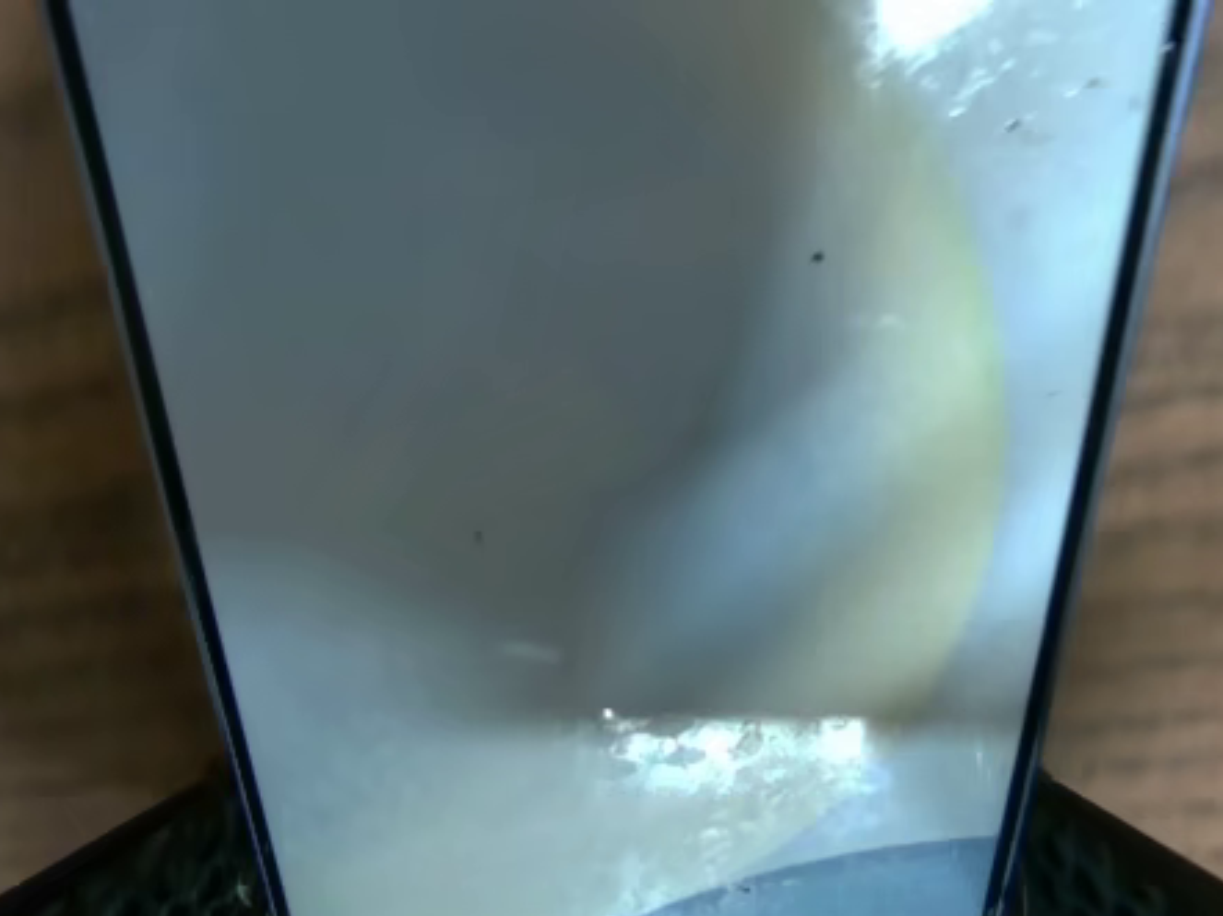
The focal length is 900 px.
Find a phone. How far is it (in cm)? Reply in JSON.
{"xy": [629, 291], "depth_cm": 6.5}
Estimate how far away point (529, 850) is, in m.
0.09
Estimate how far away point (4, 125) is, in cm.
6.8
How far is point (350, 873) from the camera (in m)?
0.09
